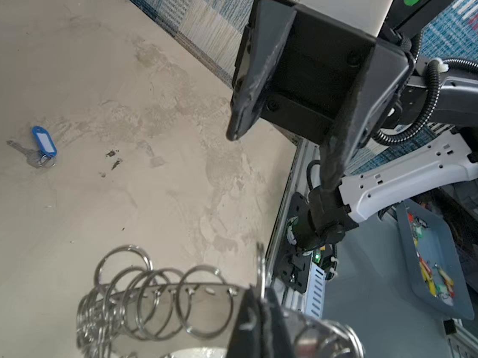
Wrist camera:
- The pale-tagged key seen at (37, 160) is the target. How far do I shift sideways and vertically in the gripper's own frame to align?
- Left 295mm, down 114mm.
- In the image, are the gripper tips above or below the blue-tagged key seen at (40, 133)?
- Below.
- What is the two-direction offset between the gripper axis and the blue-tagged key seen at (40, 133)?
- Left 299mm, down 89mm.
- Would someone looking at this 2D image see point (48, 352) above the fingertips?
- No.
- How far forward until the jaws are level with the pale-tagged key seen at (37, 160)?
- About 276mm.
